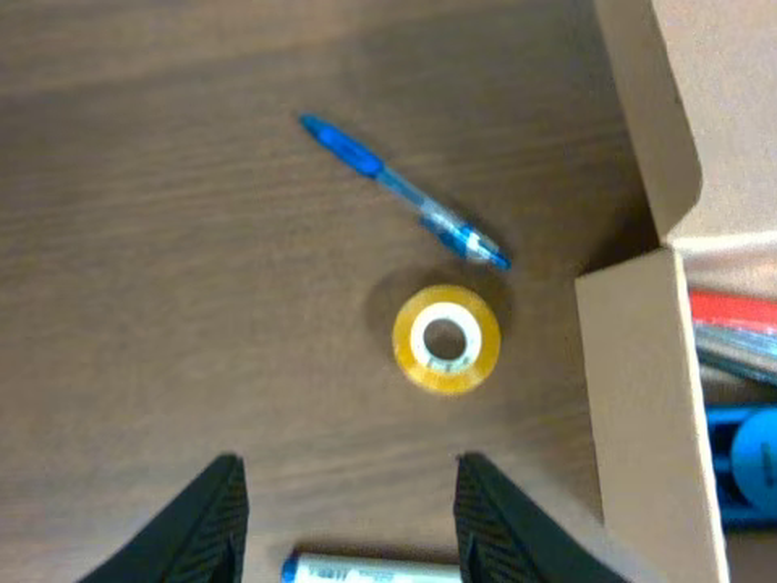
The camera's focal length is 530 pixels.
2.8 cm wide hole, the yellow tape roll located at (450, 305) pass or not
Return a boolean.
False
